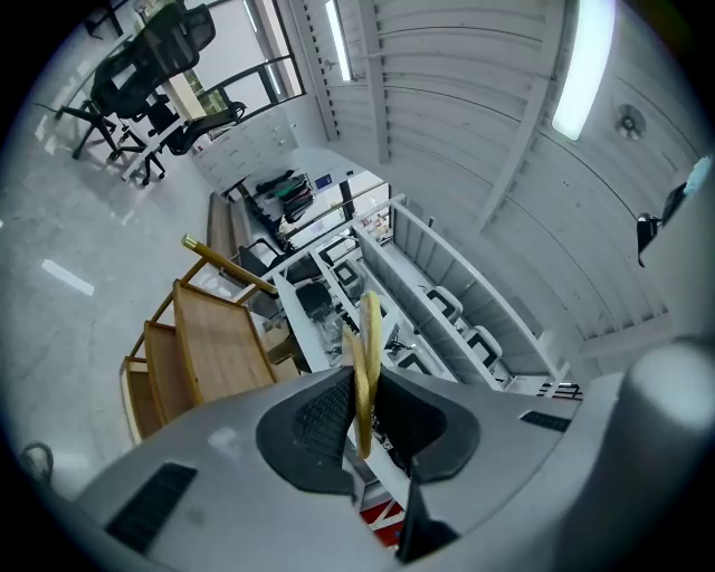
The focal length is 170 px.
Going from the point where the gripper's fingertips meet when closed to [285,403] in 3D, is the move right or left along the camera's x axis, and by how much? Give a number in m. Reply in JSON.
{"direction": "left", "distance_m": 0.042}

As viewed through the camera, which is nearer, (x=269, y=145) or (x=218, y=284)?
(x=218, y=284)

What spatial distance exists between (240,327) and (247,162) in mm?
3504

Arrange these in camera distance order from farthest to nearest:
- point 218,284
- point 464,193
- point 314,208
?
point 314,208 → point 464,193 → point 218,284

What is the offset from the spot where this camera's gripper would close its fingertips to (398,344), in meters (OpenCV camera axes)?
(0.263, 0.378, 1.063)

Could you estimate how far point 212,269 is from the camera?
55.25 inches

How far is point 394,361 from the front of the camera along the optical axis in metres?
1.06

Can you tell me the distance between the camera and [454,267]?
123.9 cm

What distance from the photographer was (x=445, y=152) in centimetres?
154.6

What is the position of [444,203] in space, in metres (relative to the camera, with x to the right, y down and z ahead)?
(1.087, -1.068, 1.959)

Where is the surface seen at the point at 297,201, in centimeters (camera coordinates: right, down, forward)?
(-146.7, -194.8, 355.8)

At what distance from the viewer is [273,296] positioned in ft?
5.24

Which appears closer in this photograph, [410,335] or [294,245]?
[410,335]

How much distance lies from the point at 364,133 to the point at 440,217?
6.732 feet

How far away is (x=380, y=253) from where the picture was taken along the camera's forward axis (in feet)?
3.93

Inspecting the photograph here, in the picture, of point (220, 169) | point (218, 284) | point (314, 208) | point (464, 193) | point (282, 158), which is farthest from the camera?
point (314, 208)

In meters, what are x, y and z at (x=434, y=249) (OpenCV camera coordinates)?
(0.618, -0.302, 1.349)

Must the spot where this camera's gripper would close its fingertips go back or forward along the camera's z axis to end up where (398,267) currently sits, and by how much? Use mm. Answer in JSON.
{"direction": "forward", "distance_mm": 1026}

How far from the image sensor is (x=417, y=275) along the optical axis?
1.75 m

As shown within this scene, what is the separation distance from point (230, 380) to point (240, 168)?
12.124 ft

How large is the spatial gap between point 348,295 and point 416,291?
0.58 m

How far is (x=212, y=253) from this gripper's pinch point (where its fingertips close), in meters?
0.47

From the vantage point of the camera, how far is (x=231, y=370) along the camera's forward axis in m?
0.34

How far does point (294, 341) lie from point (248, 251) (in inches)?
42.93

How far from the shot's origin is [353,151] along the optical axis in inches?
111.10

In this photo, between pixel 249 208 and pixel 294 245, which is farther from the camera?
pixel 294 245

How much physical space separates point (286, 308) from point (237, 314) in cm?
63.1
